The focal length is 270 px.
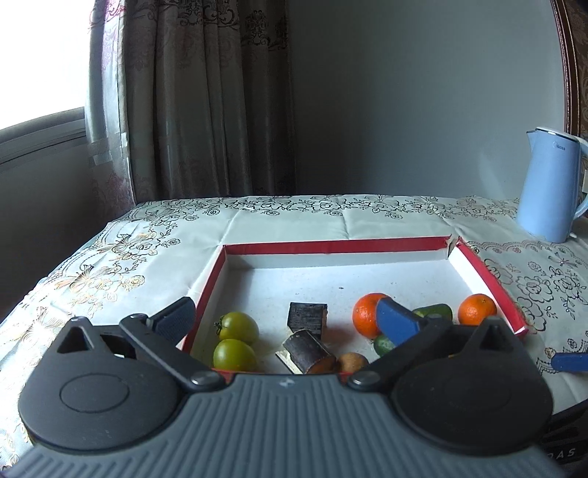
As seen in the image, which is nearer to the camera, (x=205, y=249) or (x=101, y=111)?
(x=205, y=249)

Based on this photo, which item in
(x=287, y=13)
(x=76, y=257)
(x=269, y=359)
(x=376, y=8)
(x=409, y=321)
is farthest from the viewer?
(x=287, y=13)

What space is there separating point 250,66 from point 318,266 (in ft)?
3.30

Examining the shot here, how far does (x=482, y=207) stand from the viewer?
1.786 feet

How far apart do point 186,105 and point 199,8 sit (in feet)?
1.18

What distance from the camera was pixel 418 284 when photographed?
1.002 ft

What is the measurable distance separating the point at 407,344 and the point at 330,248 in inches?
10.70

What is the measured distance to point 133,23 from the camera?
472 millimetres

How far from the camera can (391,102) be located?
100.5 cm

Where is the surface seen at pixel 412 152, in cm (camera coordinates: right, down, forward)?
(53.3, -33.9, 104.3)

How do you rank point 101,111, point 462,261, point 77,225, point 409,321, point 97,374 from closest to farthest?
point 97,374 < point 409,321 < point 462,261 < point 101,111 < point 77,225

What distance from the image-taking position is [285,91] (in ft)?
3.88

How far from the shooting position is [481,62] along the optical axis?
0.72m

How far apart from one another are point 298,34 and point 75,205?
3.856 feet

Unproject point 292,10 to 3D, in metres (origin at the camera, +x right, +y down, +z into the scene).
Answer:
(0.028, -1.077, 1.006)

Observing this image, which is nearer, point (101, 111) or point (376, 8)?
point (101, 111)

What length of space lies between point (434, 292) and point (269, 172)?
104.0cm

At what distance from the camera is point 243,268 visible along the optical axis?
0.35 metres

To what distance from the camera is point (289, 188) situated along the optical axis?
4.521ft

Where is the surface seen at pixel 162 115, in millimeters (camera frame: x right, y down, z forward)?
(-330, -313, 630)

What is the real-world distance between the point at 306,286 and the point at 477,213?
46.5 centimetres

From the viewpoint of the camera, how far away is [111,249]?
1.359 ft

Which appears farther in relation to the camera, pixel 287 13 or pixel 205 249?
pixel 287 13
